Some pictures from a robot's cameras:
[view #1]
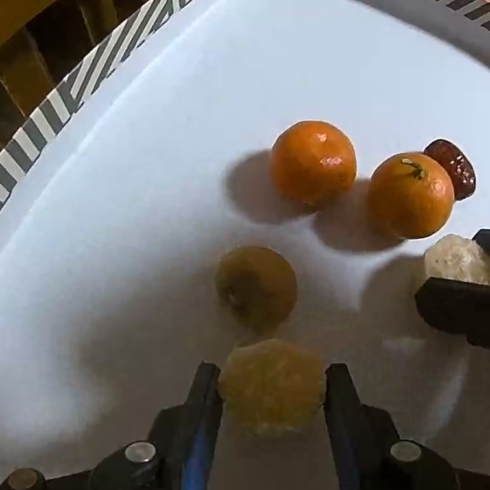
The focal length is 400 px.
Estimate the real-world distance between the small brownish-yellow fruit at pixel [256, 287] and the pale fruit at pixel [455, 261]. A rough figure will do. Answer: about 7 cm
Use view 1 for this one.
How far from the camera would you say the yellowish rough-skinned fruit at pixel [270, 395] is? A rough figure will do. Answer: about 11 cm
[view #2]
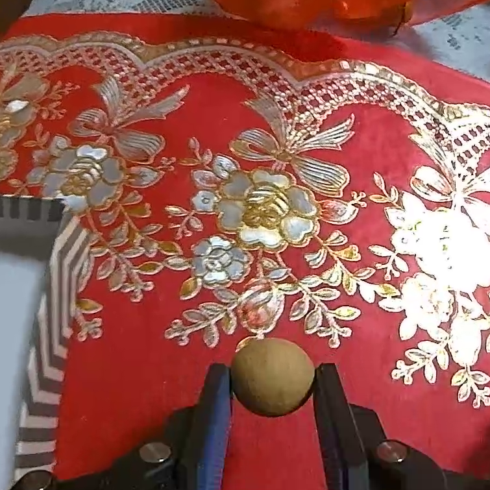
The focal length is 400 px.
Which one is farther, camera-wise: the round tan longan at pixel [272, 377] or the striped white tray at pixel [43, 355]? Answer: the striped white tray
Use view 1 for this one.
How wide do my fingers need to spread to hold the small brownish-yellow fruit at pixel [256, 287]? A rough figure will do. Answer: about 3 cm
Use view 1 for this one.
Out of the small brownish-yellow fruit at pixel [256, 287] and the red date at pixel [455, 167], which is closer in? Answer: the small brownish-yellow fruit
